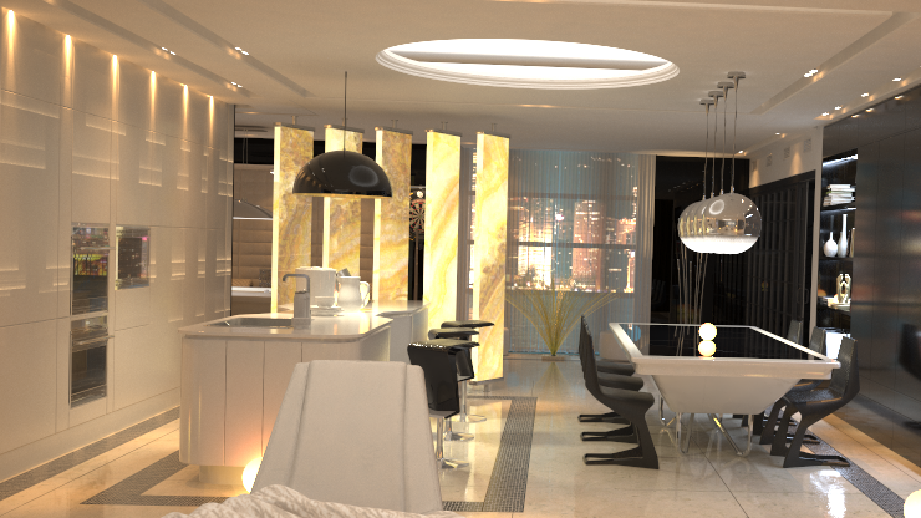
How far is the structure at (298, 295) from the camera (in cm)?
681.8
